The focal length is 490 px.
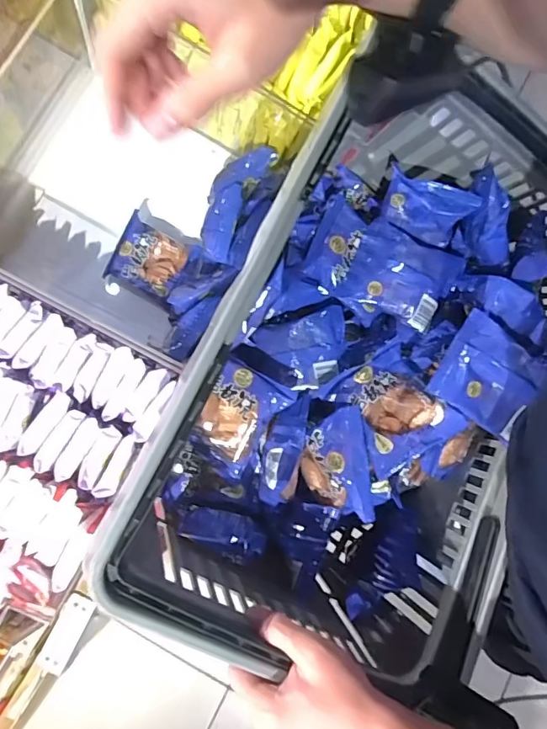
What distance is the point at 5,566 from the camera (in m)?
0.445

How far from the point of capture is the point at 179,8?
208 mm

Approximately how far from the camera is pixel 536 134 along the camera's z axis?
1.336 feet

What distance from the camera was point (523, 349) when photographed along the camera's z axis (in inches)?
16.86

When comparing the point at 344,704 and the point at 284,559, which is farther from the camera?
the point at 284,559

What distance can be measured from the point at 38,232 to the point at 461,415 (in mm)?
537

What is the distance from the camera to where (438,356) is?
0.456 metres

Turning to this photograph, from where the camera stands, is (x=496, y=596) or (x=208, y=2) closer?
(x=208, y=2)

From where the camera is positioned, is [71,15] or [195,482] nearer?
[195,482]

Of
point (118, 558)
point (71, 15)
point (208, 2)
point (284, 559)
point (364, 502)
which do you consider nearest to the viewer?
point (208, 2)

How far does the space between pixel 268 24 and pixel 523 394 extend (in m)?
0.345

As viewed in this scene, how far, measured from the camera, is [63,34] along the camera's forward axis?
1.871 feet

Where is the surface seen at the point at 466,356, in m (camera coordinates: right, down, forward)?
(0.166, -0.007, 0.417)

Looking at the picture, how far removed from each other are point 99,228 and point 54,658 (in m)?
0.497

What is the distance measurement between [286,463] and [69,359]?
0.236 m

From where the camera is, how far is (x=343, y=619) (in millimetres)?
467

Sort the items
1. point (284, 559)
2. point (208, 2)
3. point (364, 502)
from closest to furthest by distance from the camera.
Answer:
point (208, 2)
point (364, 502)
point (284, 559)

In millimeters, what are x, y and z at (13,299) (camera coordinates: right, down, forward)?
(-252, -63, 471)

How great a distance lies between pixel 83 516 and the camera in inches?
18.24

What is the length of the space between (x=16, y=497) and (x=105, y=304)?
25.8cm

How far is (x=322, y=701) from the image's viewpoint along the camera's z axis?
0.322 metres

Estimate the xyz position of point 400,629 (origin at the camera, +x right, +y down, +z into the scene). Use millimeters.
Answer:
(120, 251, 460)

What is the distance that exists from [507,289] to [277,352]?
0.213 metres
